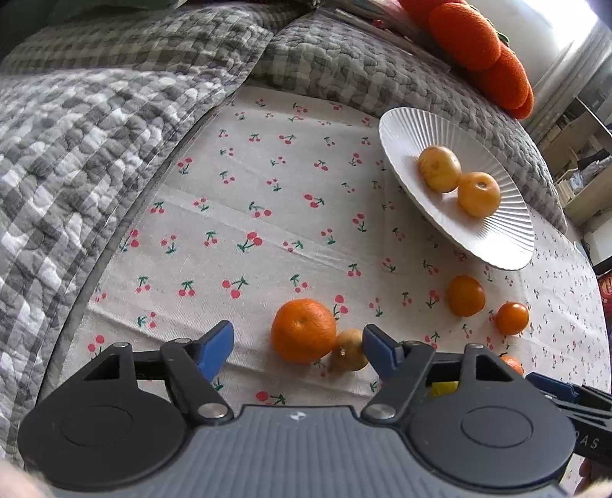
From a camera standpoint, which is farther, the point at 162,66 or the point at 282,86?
the point at 282,86

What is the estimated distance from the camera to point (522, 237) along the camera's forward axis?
0.780ft

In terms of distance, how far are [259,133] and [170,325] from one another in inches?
7.54

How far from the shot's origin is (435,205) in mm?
254

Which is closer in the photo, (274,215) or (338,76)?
(274,215)

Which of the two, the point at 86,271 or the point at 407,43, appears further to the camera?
the point at 407,43

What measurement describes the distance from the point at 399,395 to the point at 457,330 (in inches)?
7.03

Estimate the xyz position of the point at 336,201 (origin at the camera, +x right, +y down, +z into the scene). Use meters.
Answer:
(0.033, -0.051, 0.236)

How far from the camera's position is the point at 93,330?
5.53 inches

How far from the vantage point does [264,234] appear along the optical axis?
0.204 m

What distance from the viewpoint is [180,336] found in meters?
0.157

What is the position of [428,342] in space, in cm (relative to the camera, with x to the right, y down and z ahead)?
(10.0, 6.1, 19.5)

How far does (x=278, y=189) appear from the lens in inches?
8.91

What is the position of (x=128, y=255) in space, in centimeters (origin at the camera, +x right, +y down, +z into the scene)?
(-11.5, -0.5, 17.0)

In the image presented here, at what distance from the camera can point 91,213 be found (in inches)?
5.63

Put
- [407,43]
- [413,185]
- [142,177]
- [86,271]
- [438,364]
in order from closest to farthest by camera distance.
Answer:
[438,364] → [86,271] → [142,177] → [413,185] → [407,43]

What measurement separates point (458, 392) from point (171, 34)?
0.387 metres

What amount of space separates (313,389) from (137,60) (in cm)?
37.0

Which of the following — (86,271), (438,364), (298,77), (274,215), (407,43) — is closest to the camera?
(438,364)

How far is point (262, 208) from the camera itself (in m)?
0.214

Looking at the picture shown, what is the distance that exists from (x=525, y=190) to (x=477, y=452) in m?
0.463

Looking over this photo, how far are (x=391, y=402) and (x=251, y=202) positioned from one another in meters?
0.181

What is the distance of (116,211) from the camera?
157 mm
